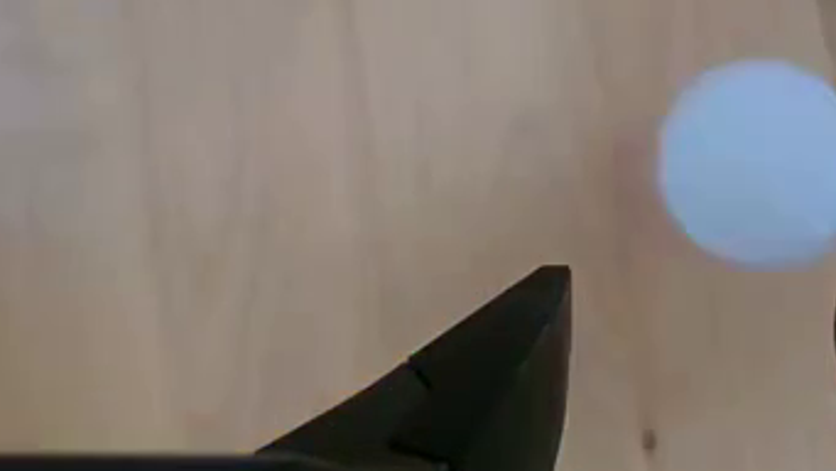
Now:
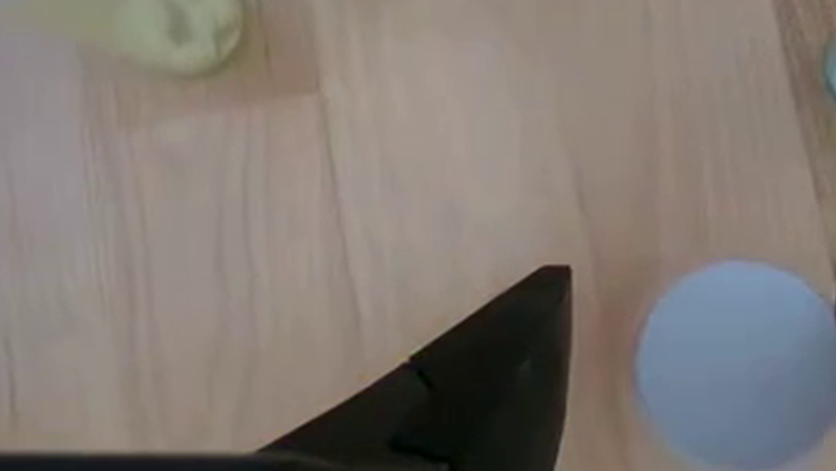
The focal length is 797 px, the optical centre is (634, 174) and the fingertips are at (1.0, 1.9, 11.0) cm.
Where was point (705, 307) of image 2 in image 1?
[735, 112]
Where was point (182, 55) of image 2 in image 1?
out of view
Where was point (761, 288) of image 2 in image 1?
[780, 86]
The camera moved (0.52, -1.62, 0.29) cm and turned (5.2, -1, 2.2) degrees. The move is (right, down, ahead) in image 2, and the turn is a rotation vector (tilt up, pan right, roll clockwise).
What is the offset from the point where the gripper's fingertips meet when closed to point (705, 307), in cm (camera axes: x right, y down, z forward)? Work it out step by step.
Same point in image 1: (735, 112)
Lens distortion: small
Without the rotation = (735, 112) rotated by (-5.2, 1, -2.2) degrees = (748, 180)
Shift in y = 180 - 307 = -127 px
Pixels from centre = 180 - 174 = 6 px
Depth = (focal length * move down - pixels from centre * move ahead) / shift = (797 * (-1.62) - 6 * 0.29) / (-127) = (-1291.14 - 1.74) / (-127) = -1292.88 / (-127) = 10.2 cm
Right of the camera = (x - centre x) * depth / focal length = (705 - 634) * 10.2 / 797 = 0.9 cm
Down from the camera = (y - centre y) * depth / focal length = (307 - 174) * 10.2 / 797 = 1.7 cm
From the fingertips = (right, down, depth) - fingertips = (0.9, 1.7, 10.2) - (1.0, 1.9, 11.0) = (-0.1, -0.2, -0.8) cm
Would the fingertips close on that exact spot? yes
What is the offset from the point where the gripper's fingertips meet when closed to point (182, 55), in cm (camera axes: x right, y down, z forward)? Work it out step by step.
Same point in image 1: out of view, so can't triangulate
Depth by eye: about 15.2 cm
Right of the camera = (x - centre x) * depth / focal length = (182 - 634) * 15.2 / 797 = -8.6 cm
Down from the camera = (y - centre y) * depth / focal length = (55 - 174) * 15.2 / 797 = -2.3 cm
From the fingertips = (right, down, depth) - fingertips = (-8.6, -2.3, 15.2) - (1.0, 1.9, 11.0) = (-9.6, -4.2, 4.2) cm
Would the fingertips close on that exact spot? no
